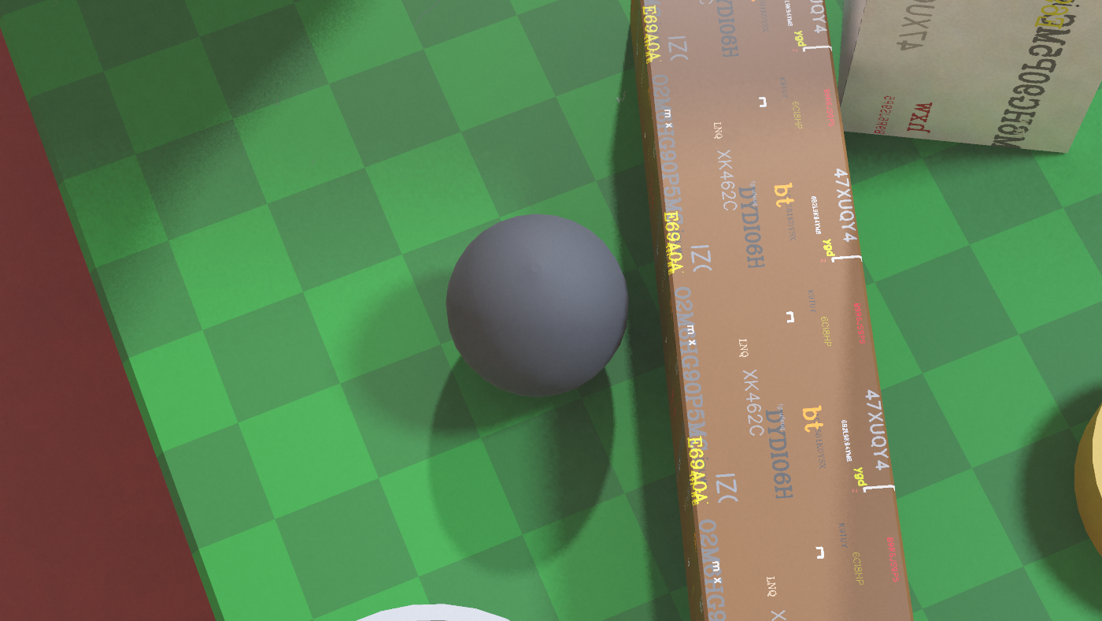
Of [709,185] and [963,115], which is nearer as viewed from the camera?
[709,185]

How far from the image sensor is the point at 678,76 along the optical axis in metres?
0.500

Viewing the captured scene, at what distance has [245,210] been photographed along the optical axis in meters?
0.530

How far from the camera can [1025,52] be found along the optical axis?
49.2 centimetres

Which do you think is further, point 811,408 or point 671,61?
point 671,61

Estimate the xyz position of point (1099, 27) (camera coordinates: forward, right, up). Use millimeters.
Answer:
(479, 124, 64)

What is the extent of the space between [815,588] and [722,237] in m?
0.084

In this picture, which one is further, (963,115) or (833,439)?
(963,115)

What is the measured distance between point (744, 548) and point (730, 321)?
5.3cm

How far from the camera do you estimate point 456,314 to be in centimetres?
48.6

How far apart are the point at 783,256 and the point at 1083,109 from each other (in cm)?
9.0

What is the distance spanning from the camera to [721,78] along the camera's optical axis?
0.500 metres

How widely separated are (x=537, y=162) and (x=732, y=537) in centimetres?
12.4

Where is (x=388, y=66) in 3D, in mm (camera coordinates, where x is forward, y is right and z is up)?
(546, -42, 63)

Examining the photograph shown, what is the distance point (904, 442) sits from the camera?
0.505m

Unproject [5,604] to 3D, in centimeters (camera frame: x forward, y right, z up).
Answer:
(122.2, -31.5, -17.0)

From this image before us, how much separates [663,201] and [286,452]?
10.8 cm

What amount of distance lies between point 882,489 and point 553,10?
16.5 centimetres

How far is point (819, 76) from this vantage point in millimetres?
500

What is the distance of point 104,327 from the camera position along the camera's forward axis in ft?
4.232

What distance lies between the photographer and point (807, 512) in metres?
0.458
